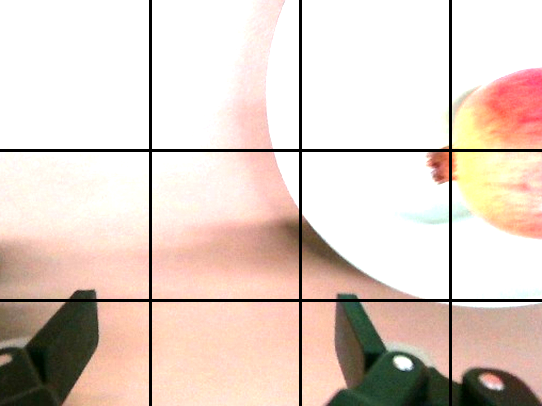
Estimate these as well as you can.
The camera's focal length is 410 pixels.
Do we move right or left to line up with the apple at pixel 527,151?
Right.

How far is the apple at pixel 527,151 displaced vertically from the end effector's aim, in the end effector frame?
Up 2.4 inches.

